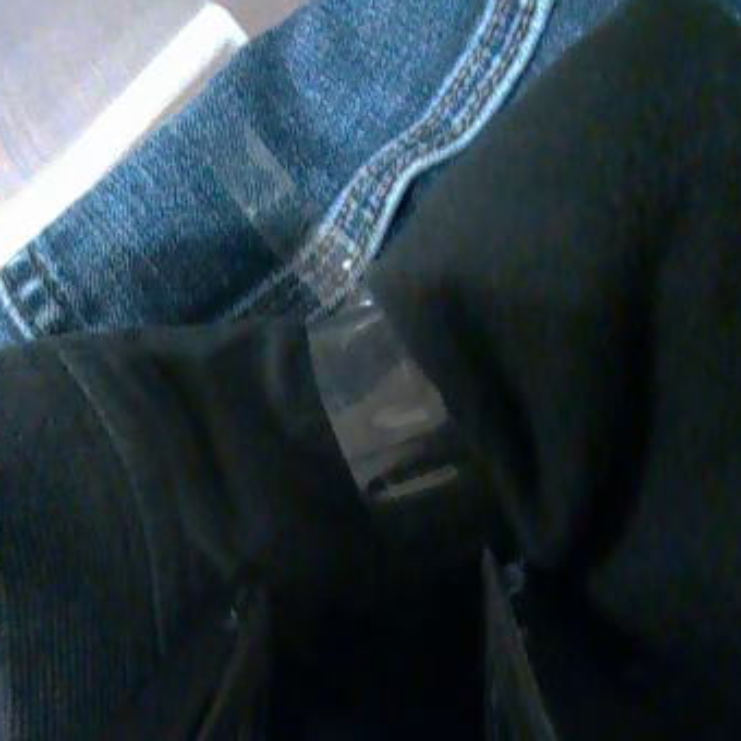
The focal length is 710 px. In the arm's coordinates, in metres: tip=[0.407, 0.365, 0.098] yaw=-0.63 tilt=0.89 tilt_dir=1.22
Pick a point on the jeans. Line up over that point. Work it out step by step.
Jeans: at (234, 225)
Where the gripper would land: (345, 605)
Gap right in the image ≈ -0.021 m
Gap up in the image ≈ 0.064 m
Image right, in the arm's axes = (cos(yaw), sin(yaw)) = (cos(-0.63), sin(-0.63)) = (0.808, -0.589)
Image up, in the arm's axes = (-sin(yaw), cos(yaw)) = (0.589, 0.808)
Move = gap right · image right + gap up · image up = -0.021 · (0.808, -0.589) + 0.064 · (0.589, 0.808) = (0.021, 0.064) m
New position = tip + move = (0.407, 0.365) + (0.021, 0.064) = (0.428, 0.429) m
Length of the move = √(0.021² + 0.064²) = 0.067 m
Lined up before moving (within 0.02 m)? 0.067 ≥ 0.02, so no
